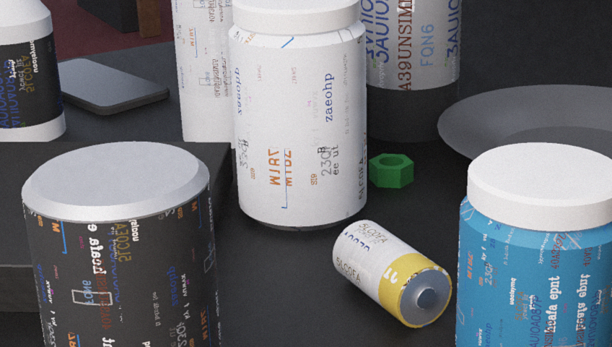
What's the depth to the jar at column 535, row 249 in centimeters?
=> 39.4
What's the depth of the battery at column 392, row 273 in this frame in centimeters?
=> 47.3
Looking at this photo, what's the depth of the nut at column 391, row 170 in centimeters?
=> 63.1
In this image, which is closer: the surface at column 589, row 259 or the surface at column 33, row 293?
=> surface at column 589, row 259
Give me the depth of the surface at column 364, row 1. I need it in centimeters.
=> 68.9
